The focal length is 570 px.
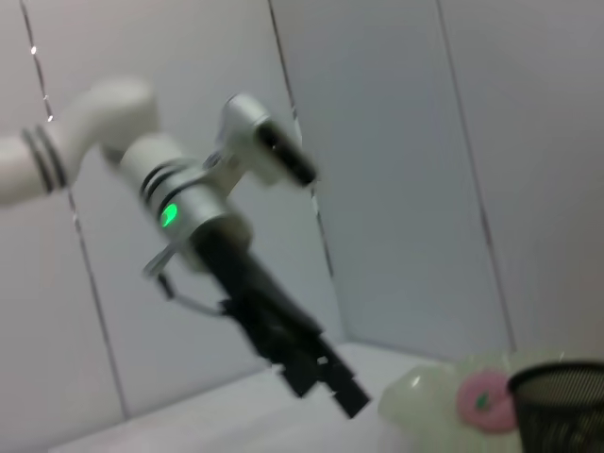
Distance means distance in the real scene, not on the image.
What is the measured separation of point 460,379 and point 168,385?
49.1cm

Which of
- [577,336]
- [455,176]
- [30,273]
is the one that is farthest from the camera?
[30,273]

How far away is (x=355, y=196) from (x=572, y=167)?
39.1 cm

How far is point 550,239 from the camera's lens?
2.021ft

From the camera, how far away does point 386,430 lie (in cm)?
62.9

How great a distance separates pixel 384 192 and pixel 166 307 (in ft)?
1.28

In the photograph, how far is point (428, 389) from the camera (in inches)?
23.97

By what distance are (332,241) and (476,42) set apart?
0.46 metres

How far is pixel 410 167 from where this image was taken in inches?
30.93

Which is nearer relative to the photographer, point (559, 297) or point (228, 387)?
point (559, 297)

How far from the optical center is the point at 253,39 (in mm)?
999

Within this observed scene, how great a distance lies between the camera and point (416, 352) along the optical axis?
0.87 meters

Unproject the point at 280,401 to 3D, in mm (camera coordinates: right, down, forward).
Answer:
(-38, 242, 799)

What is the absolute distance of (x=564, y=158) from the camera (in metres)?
0.58

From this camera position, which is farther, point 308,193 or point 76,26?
point 308,193

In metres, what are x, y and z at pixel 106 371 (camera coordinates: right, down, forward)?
(-0.305, 0.217, 0.869)

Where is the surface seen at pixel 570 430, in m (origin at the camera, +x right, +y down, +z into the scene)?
(0.167, 0.130, 0.368)

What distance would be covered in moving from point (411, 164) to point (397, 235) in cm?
11.6

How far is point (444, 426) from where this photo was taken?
0.57 m

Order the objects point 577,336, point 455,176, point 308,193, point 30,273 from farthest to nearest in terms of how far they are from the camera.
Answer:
point 308,193 → point 30,273 → point 455,176 → point 577,336

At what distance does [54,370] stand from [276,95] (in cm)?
56.9

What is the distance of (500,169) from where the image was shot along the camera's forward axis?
25.65 inches
